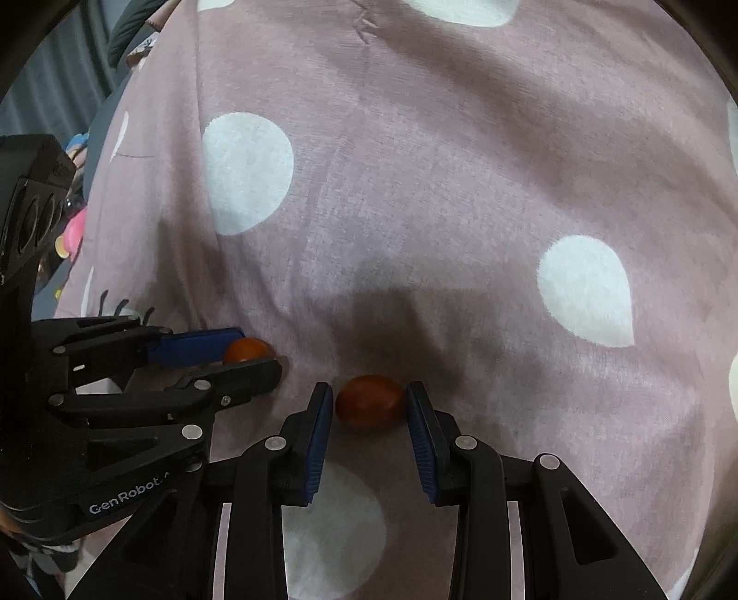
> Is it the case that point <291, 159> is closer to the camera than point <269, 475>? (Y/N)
N
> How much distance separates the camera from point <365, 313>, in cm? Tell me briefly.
Close to 12.0 cm.
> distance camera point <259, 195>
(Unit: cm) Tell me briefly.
Approximately 12.6 cm.
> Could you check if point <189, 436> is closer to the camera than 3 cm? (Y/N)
N
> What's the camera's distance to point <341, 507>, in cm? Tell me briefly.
10.1 cm from the camera.
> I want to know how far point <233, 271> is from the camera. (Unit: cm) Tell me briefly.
The depth is 13.9 cm.
